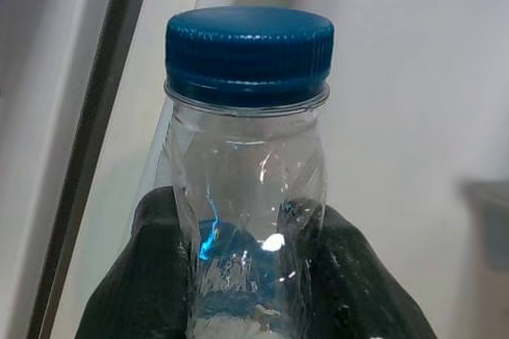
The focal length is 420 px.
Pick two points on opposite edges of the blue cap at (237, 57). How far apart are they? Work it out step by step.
Real span ≈ 2.8 cm
Edge pixels: (164, 57), (331, 57)
Apparent span = 331 - 164 = 167 px
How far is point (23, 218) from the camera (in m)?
0.268
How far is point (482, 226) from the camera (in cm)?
15.3
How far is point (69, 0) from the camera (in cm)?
22.9
